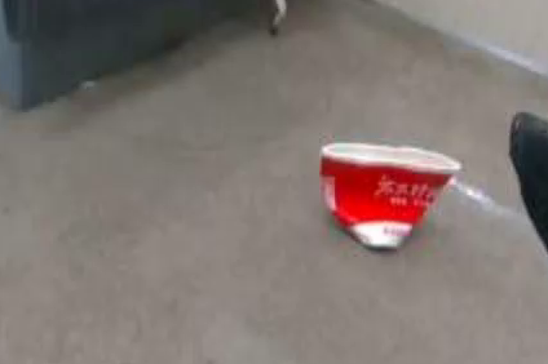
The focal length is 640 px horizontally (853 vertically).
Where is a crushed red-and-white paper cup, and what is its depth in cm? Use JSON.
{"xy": [388, 190], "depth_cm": 71.8}
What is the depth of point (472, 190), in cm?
84.3
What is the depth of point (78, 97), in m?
0.912
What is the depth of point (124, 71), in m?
0.980
